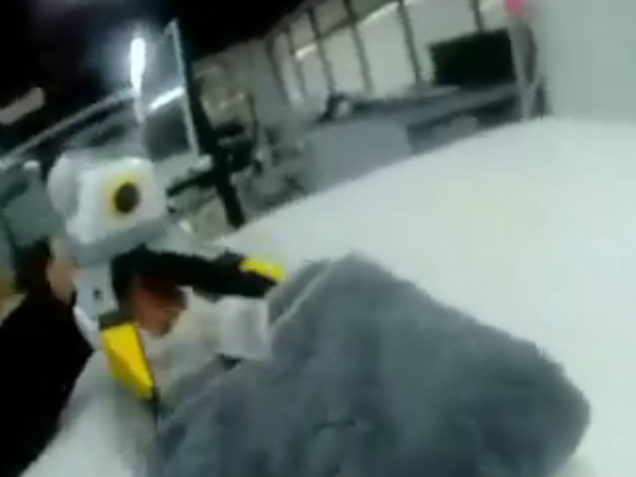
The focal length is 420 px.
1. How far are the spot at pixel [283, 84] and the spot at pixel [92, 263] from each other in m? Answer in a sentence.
My estimate is 6.41 metres.
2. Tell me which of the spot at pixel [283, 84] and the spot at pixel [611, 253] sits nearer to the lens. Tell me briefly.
The spot at pixel [611, 253], it seems.
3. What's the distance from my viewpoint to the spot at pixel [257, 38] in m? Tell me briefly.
Somewhere near 5.68 metres.
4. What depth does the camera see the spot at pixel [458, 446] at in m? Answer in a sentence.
I'd say 0.12 metres.
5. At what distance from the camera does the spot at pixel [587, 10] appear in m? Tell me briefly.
Somewhere near 1.90 metres.
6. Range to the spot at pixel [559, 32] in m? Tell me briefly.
Approximately 2.11 metres.
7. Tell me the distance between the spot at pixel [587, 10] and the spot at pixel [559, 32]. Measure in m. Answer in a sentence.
It's about 0.25 metres.
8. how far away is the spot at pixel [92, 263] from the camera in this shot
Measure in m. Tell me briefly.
Roughly 0.28 metres from the viewpoint.
